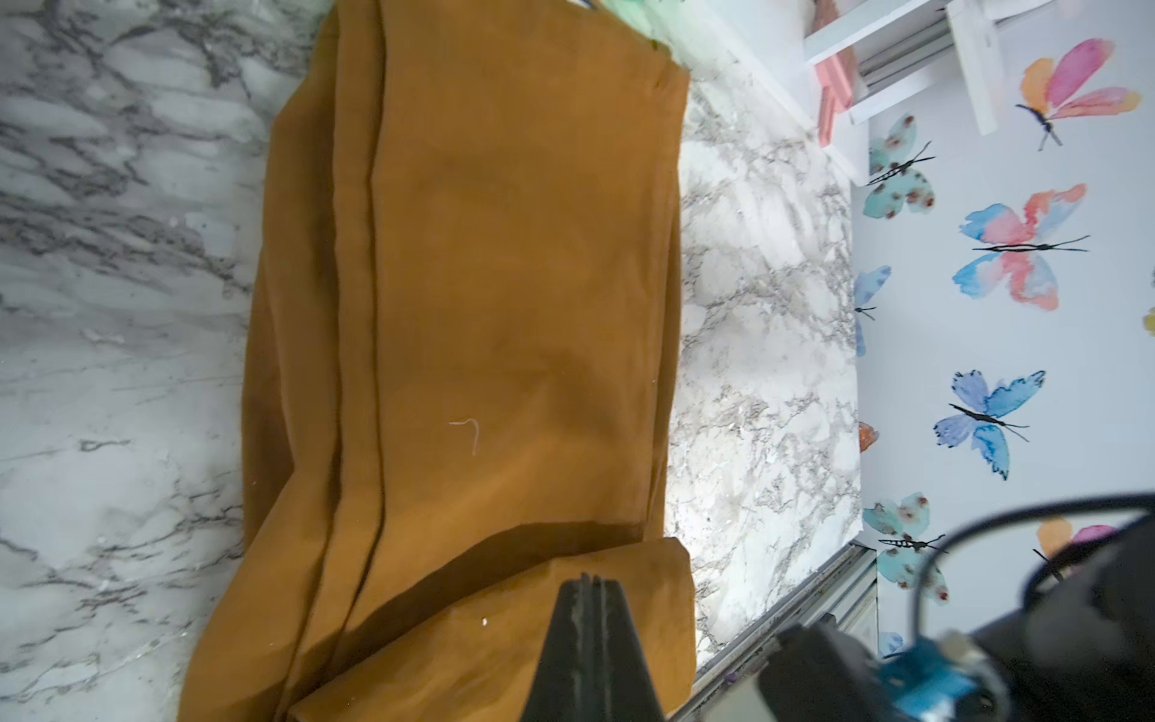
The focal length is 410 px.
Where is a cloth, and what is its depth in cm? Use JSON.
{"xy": [463, 359], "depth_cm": 18.2}
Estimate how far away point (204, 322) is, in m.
0.156
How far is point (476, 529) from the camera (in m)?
0.194
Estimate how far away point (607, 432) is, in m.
0.243
